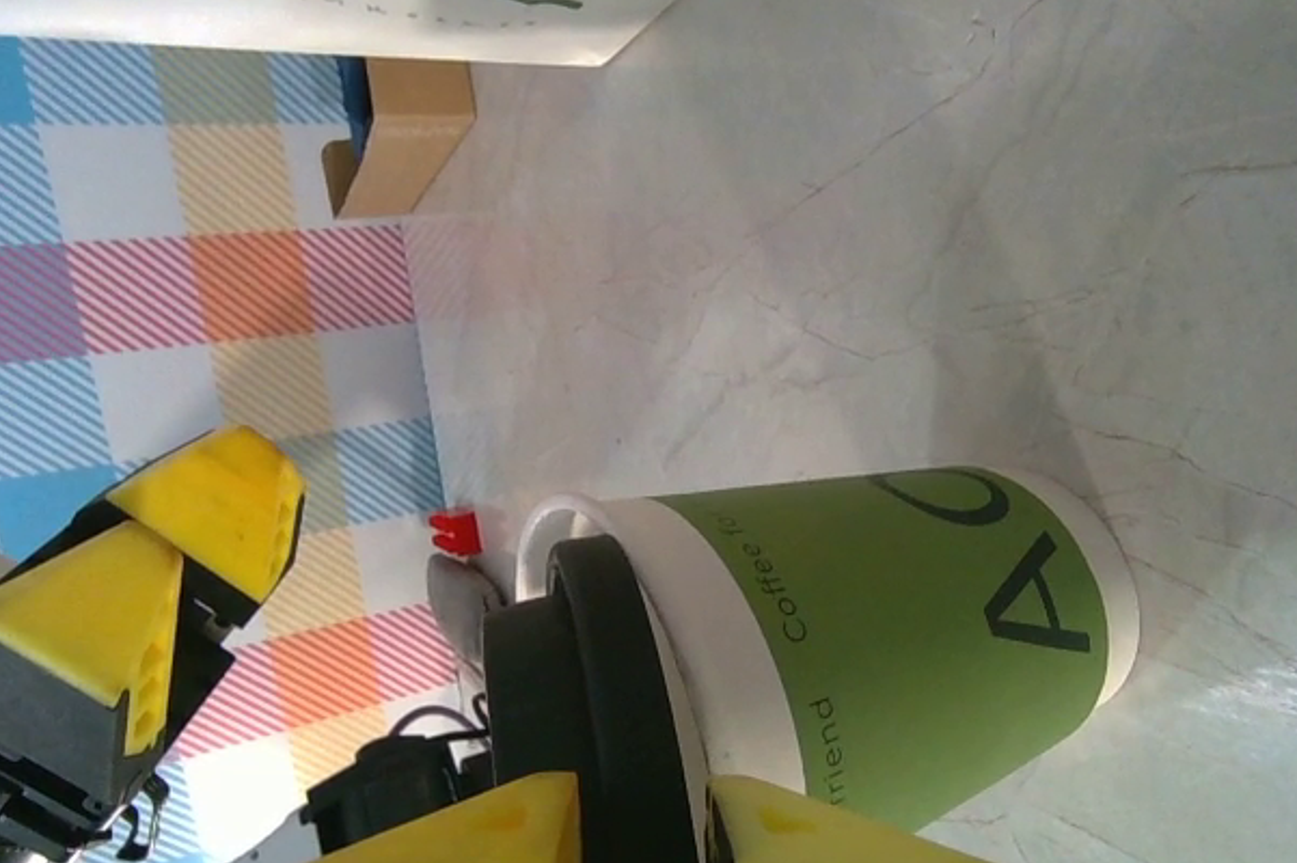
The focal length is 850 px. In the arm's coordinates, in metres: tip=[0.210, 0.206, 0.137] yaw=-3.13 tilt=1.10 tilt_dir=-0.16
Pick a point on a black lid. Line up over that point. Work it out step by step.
Black lid: pixel (598, 713)
Spot straight below the gripper: (1291, 587)
Error right in the image: about -0.018 m
Error up in the image: about 0.002 m
Image right, in the arm's axes = (cos(yaw), sin(yaw)) = (cos(-3.13), sin(-3.13)) = (-1.000, -0.012)
Image up, in the arm's axes = (-sin(yaw), cos(yaw)) = (0.012, -1.000)
Move = error right * image right + error up * image up = -0.018 * (-1.000, -0.012) + 0.002 * (0.012, -1.000) = (0.018, -0.002) m
Target = tip + move = (0.210, 0.206) + (0.018, -0.002) = (0.228, 0.204) m
Distance to move = sqrt(0.018^2 + (-0.002)^2) = 0.018 m
Lined up to begin with (within 0.02 m)? 0.018 < 0.02, so yes
